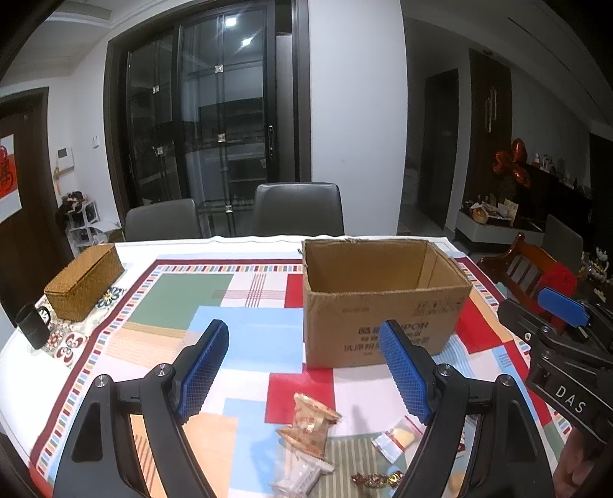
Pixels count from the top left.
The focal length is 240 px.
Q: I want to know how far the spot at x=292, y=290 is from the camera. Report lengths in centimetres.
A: 51.4 centimetres
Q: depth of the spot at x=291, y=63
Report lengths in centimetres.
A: 107.2 centimetres
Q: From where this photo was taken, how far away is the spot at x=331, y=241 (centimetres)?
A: 38.4 centimetres
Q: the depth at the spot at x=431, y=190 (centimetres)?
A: 291.1 centimetres
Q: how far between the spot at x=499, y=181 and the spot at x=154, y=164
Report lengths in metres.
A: 3.393 metres
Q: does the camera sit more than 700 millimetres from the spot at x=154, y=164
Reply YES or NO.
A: YES
